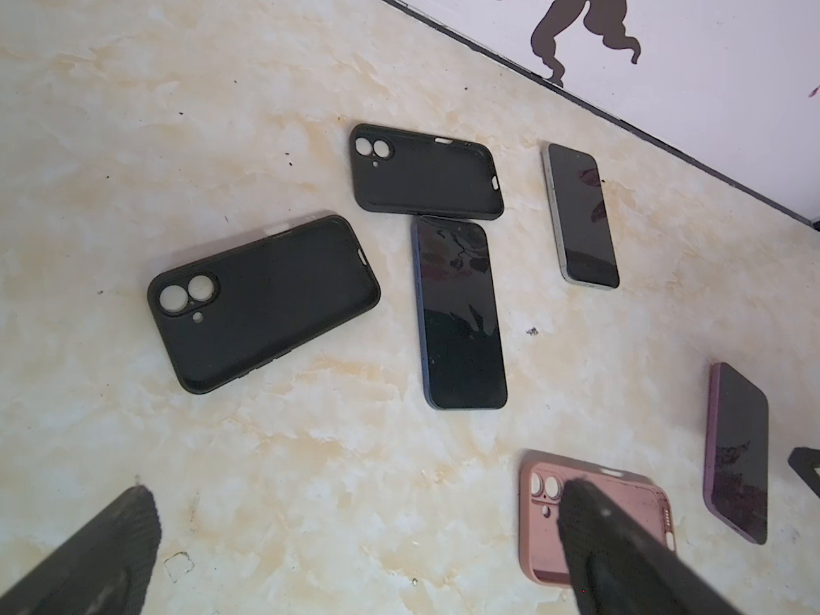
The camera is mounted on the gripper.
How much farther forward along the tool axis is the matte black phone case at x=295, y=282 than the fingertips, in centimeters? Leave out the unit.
20.3

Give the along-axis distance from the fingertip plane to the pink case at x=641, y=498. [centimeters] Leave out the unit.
17.2

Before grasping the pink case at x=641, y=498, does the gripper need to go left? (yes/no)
No

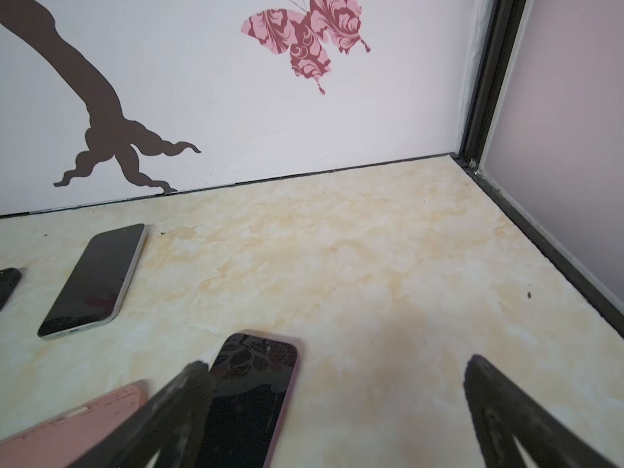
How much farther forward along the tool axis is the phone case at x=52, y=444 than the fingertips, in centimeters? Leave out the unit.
4.5

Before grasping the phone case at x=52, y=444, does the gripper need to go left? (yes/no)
Yes

